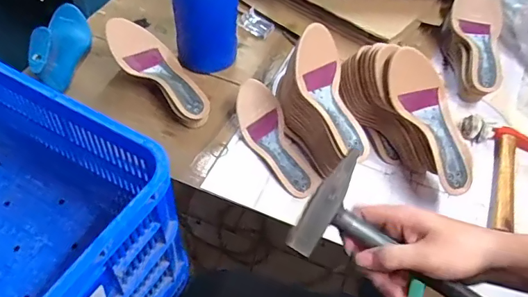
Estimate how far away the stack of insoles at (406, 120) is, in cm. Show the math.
Edges: (344, 61), (471, 184)
Real size ~ 28.2 cm
Size in the image = sqrt((471 - 344)**2 + (184 - 61)**2) = 177 px
Focal length ~ 450 px
Depth = focal length * real size / size in the image = 450 * 28.2 / 177 = 71.7 cm
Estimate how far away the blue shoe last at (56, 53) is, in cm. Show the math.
Edges: (79, 8), (38, 79)
Real size ~ 15.7 cm
Size in the image = sqrt((79 - 38)**2 + (79 - 8)**2) = 82 px
Depth = focal length * real size / size in the image = 450 * 15.7 / 82 = 86.2 cm
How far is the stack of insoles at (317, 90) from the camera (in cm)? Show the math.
Edges: (312, 22), (359, 160)
Real size ~ 23.6 cm
Size in the image = sqrt((359 - 312)**2 + (160 - 22)**2) = 146 px
Depth = focal length * real size / size in the image = 450 * 23.6 / 146 = 72.7 cm
